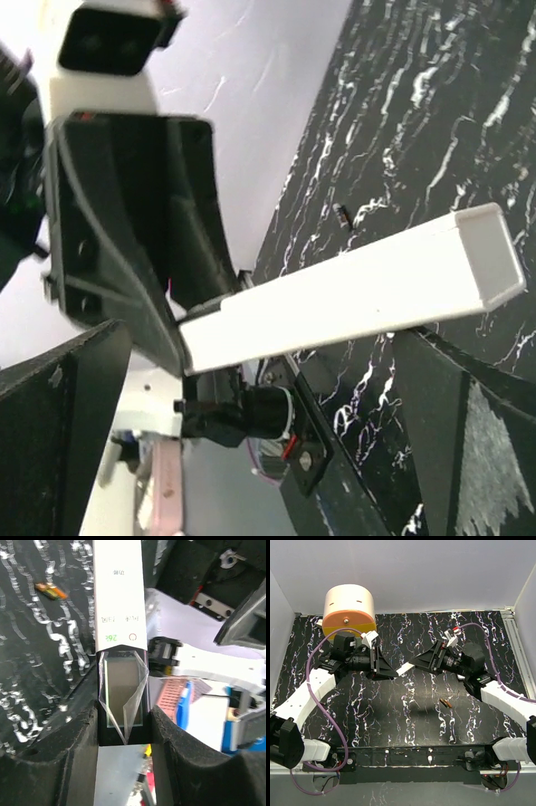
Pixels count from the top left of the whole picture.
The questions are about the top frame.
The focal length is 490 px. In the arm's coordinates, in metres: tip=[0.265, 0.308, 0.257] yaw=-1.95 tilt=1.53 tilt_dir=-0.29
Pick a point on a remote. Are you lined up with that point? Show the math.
Remote: pixel (346, 296)
Going straight down, the gripper lands at: (283, 335)
Offset right in the picture ≈ 0.029 m
Offset up in the picture ≈ 0.000 m
Picture right, in the arm's axes = (cos(yaw), sin(yaw)) = (cos(-1.95), sin(-1.95)) = (-0.370, -0.929)
Picture up, in the arm's axes = (-sin(yaw), cos(yaw)) = (0.929, -0.370)
Move = offset right × picture right + offset up × picture up = 0.029 × (-0.370, -0.929) + 0.000 × (0.929, -0.370) = (-0.011, -0.027) m
Target = tip + move = (0.265, 0.308) + (-0.011, -0.027) = (0.254, 0.281) m
Distance to move = √((-0.011)² + (-0.027)²) = 0.029 m
Lined up (within 0.02 m)? 0.029 ≥ 0.02, so no
